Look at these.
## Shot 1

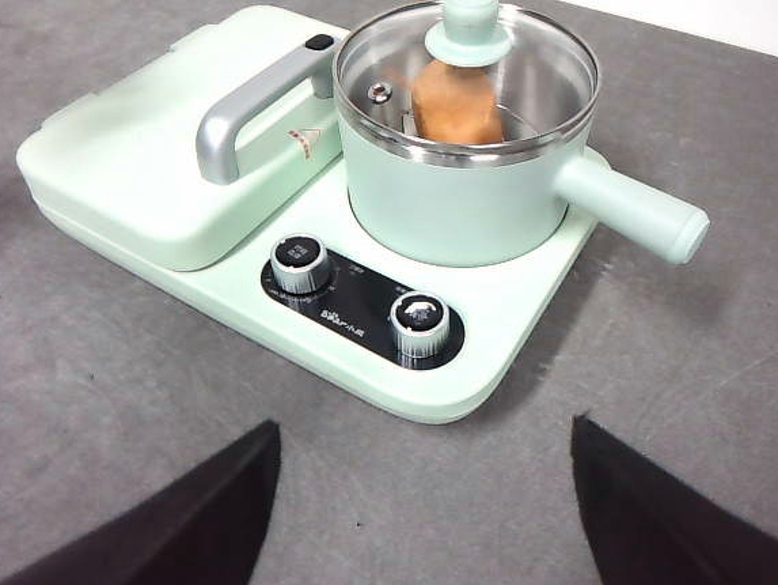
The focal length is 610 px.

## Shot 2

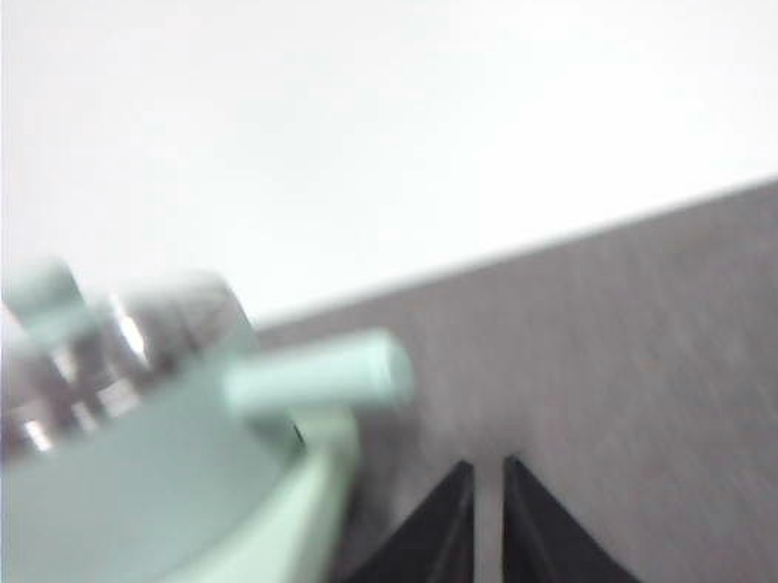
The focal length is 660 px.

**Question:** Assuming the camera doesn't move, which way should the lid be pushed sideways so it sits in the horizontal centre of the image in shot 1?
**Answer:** left

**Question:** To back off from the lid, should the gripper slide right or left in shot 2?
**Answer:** right

